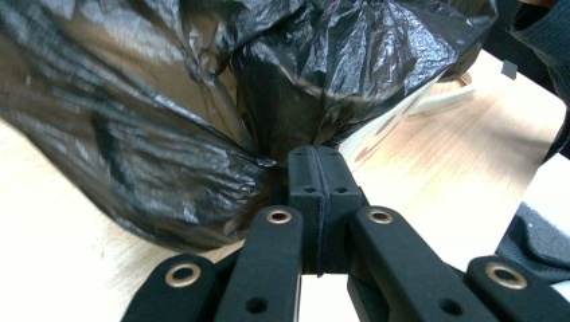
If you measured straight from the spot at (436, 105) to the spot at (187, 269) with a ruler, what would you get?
About 348 mm.
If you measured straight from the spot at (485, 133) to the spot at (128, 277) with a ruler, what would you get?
About 377 mm.
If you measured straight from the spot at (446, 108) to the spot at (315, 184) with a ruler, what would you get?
About 325 mm.
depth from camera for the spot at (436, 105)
That's 334 mm.
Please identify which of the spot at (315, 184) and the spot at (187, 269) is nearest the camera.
Looks like the spot at (187, 269).
